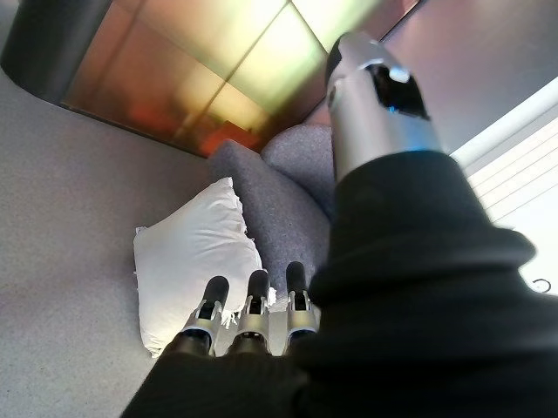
Looking at this photo, what's the depth of pixel column 268, row 19?
42.0 in.
is pixel column 267, row 155 behind pixel column 145, row 370 depth-wise
Yes.
From pixel column 298, row 79, how far is the cushion at column 192, row 261?
44.3 in.
Give the depth of the cushion at column 192, row 261 relative to the camera.
25.4 in.
